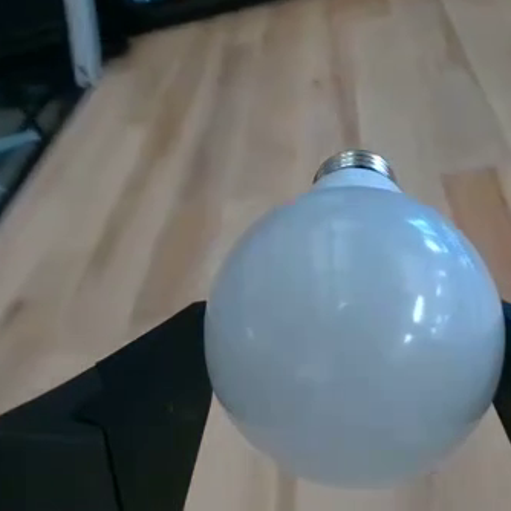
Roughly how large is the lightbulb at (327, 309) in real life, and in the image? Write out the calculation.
True size ~ 5.3 cm
Opposite edges: (248, 230), (459, 441)
Size in pixels = sqrt((459 - 248)**2 + (441 - 230)**2) = 298 px
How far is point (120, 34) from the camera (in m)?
0.583
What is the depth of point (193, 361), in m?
0.088
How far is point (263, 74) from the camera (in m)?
0.437
